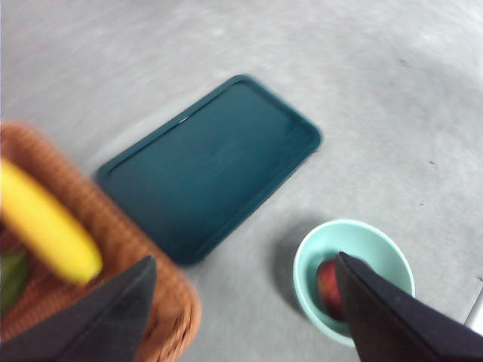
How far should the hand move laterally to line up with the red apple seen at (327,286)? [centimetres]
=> 7.8 centimetres right.
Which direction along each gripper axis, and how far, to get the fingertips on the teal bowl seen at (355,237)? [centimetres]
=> 11.7 centimetres right, 11.8 centimetres down and 22.4 centimetres forward.
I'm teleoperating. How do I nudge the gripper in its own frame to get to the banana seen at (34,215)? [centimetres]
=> 19.9 centimetres left, 7.1 centimetres down and 18.4 centimetres forward.
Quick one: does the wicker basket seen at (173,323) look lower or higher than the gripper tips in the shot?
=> Lower.
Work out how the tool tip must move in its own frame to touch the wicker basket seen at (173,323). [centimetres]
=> 6.4 centimetres left, 14.7 centimetres down and 12.9 centimetres forward.
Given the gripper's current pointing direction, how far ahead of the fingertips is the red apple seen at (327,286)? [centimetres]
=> 17.5 centimetres.
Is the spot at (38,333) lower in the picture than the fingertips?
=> Yes.
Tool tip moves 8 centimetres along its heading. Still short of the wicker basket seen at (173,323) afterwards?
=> Yes.
